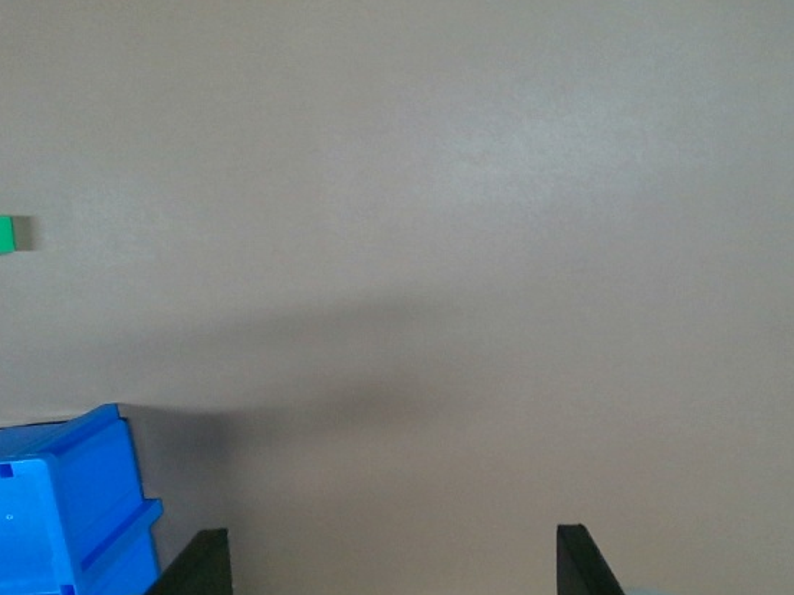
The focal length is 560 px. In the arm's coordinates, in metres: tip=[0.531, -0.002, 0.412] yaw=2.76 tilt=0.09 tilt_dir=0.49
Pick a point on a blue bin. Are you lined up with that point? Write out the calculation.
Blue bin: pixel (61, 518)
Going straight down, the gripper lands at: (439, 317)
Error right in the picture ≈ -0.323 m
Error up in the picture ≈ -0.151 m
Picture right, in the arm's axes = (cos(yaw), sin(yaw)) = (cos(2.76), sin(2.76)) = (-0.928, 0.372)
Picture up, in the arm's axes = (-sin(yaw), cos(yaw)) = (-0.372, -0.928)
Move = error right × picture right + error up × picture up = -0.323 × (-0.928, 0.372) + (-0.151) × (-0.372, -0.928) = (0.356, 0.020) m
New position = tip + move = (0.531, -0.002) + (0.356, 0.020) = (0.887, 0.018) m
Length of the move = √(0.356² + 0.020²) = 0.357 m
Lined up (within 0.02 m)? 0.357 ≥ 0.02, so no
